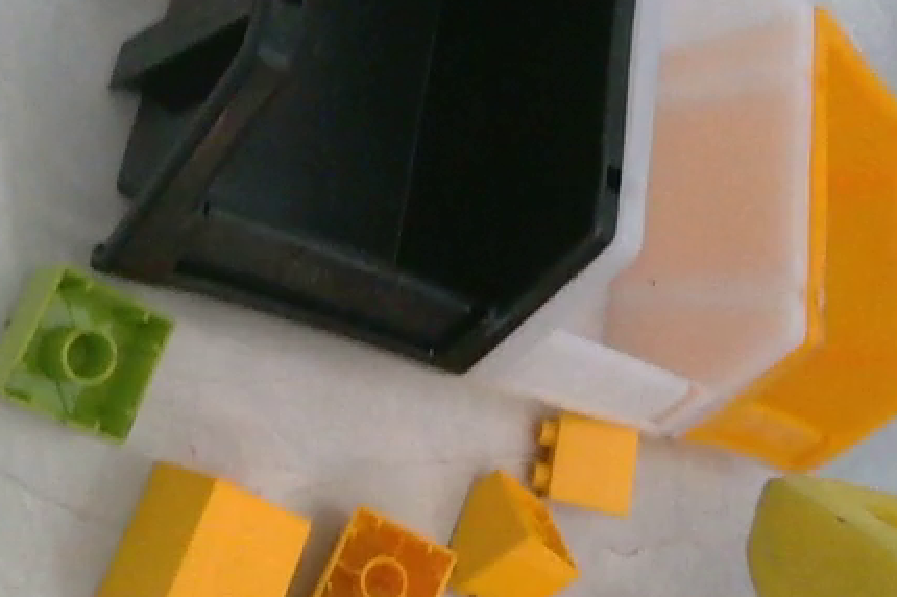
For a robot that picked up the black container at [374, 153], which way would it carry it to reach the yellow-orange lego at [201, 570], left or right in the frame?

Left.

What is the camera-frame offset (left/right, up/down, forward/back) of the green lego at [76, 355] relative to the black container at [374, 153]?

Left by 7.3 cm; down by 5.3 cm; back by 8.4 cm.

I need the black container at [374, 153] at the orange lego at [516, 564]. Do I move it left or right in the picture?

Right.

Which direction in the image, down or up, should the orange lego at [516, 564] be moved toward the black container at [374, 153]?

Up.

Which vertical direction in the image is the black container at [374, 153] from the yellow-orange lego at [201, 570]? Answer up or down.

Up.

Is the green lego at [76, 355] too wide to fit in a gripper that opens to 2 cm? Reply YES or NO.

YES.

